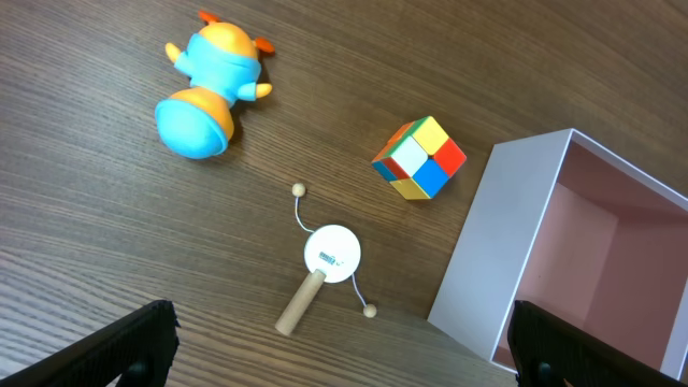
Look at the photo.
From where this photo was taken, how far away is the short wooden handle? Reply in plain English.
The short wooden handle is at a depth of 29.2 centimeters.
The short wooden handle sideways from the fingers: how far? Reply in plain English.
Measured sideways from the fingers, the position of the short wooden handle is 3.1 centimeters to the left.
